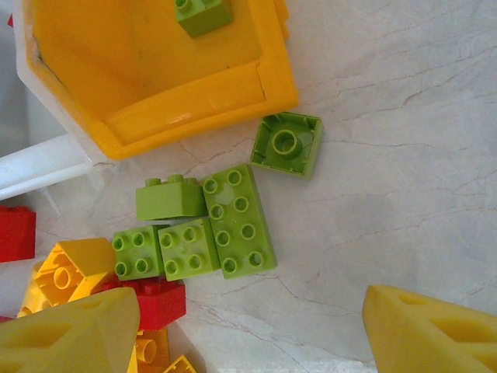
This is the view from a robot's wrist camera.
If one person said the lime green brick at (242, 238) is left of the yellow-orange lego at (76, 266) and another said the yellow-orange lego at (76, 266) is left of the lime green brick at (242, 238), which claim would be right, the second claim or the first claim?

the second claim

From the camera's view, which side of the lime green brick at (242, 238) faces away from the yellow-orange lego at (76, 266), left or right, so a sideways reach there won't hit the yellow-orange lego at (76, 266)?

right

